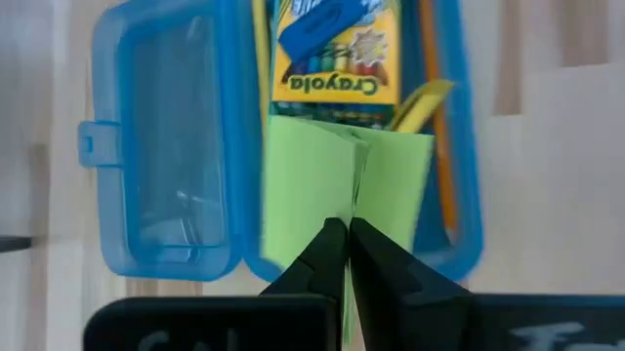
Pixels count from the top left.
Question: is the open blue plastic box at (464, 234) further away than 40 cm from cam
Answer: nope

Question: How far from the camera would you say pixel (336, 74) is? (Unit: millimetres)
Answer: 181 mm

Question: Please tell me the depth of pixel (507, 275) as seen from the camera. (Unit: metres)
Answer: 0.189 m

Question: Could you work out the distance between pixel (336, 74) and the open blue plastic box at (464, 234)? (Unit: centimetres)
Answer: 12.2 cm

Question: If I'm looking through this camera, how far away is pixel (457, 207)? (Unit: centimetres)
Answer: 19.0 cm

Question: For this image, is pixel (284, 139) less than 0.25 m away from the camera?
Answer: yep

